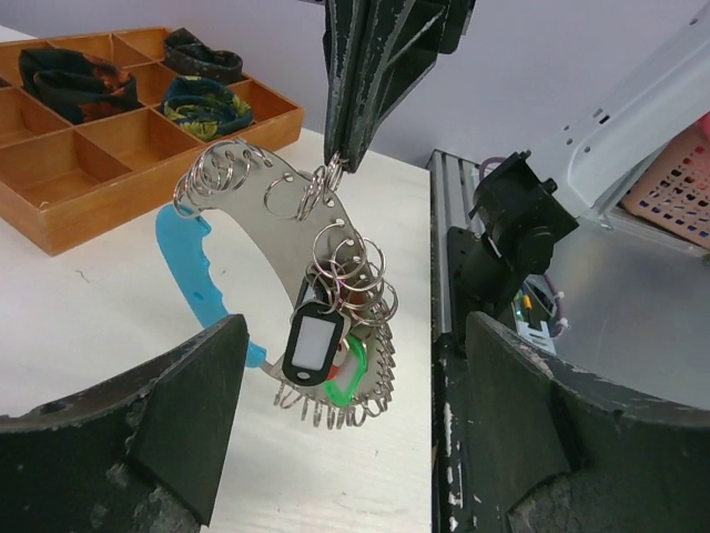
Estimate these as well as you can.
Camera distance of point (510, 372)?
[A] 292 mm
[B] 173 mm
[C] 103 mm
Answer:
[C] 103 mm
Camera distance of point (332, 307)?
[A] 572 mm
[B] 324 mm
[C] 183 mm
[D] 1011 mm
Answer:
[C] 183 mm
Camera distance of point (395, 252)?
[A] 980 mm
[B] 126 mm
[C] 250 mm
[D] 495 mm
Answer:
[D] 495 mm
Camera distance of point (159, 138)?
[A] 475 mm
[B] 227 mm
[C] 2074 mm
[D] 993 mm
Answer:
[A] 475 mm
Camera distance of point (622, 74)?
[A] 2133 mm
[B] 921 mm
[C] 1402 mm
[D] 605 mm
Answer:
[D] 605 mm
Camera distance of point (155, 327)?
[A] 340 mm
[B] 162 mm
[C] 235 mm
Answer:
[A] 340 mm
